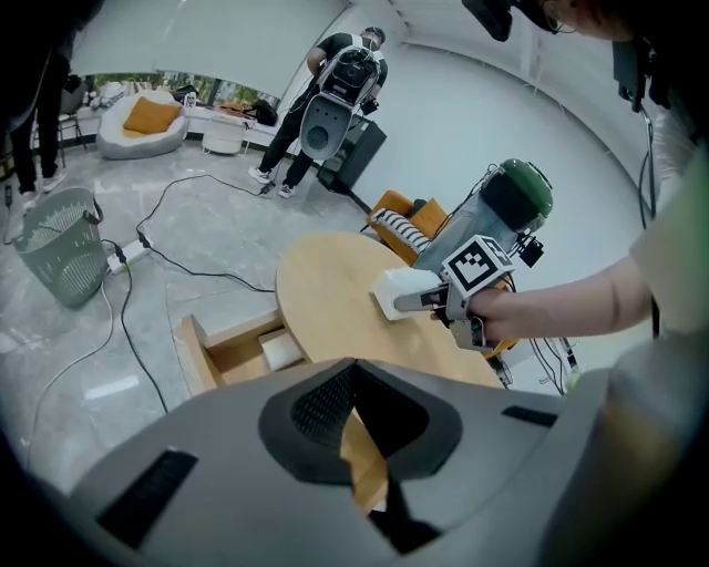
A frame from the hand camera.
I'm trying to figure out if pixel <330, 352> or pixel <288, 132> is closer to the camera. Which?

Pixel <330, 352>

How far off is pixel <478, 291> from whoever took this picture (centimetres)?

19.4 cm

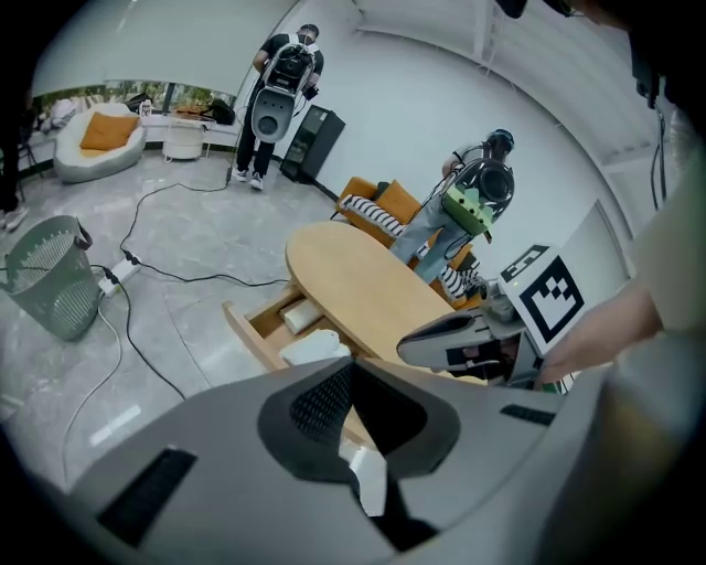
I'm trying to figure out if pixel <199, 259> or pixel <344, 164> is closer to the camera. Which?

Pixel <199, 259>

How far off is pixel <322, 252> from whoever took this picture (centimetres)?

42.6 cm

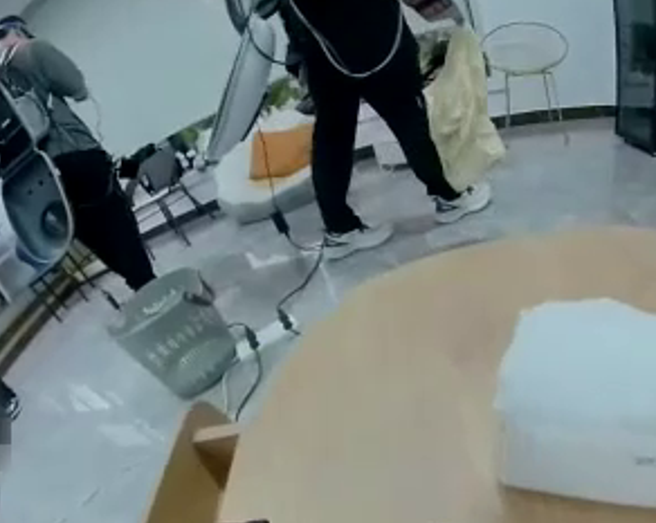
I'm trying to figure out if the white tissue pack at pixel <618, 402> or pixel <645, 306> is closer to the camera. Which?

The white tissue pack at pixel <618, 402>

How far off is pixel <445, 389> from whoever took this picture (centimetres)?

20.6 cm

